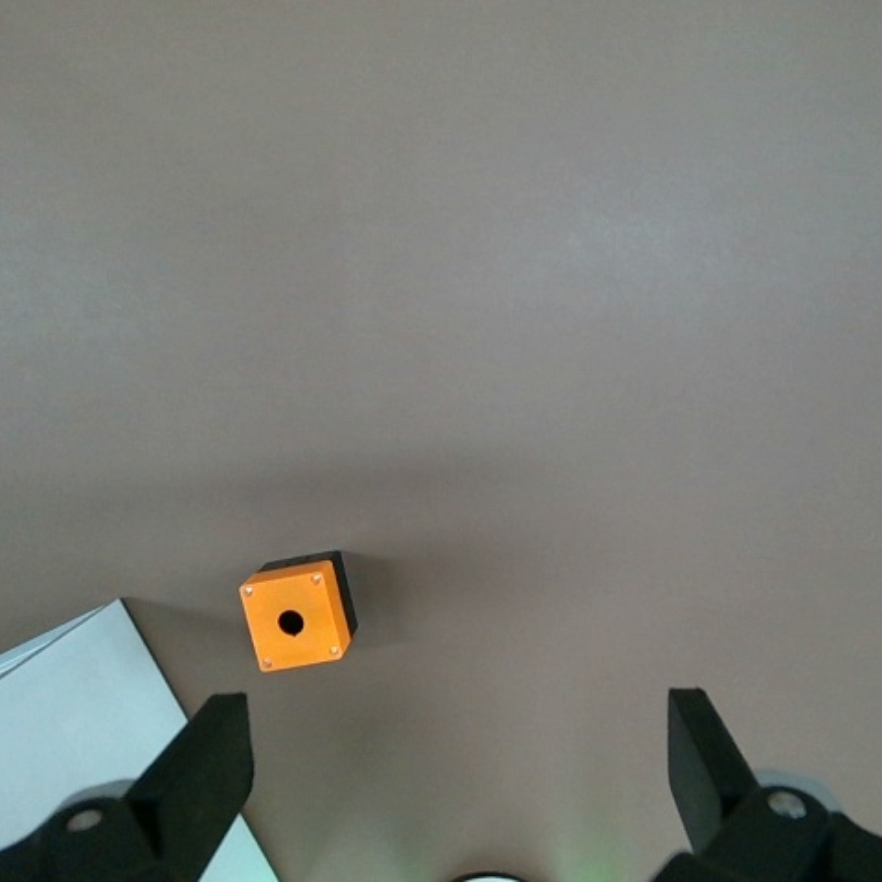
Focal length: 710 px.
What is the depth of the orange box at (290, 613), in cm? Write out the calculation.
Physical size ≈ 8.6 cm
Opposite edges: (248, 623), (350, 601)
Apparent size = √((350 - 248)² + (623 - 601)²) = 104 px
Depth = focal length × physical size / apparent size = 710 × 8.6 / 104 = 58.7 cm
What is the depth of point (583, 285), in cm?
60.5
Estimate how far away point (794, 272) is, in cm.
60.0
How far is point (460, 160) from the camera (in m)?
0.59
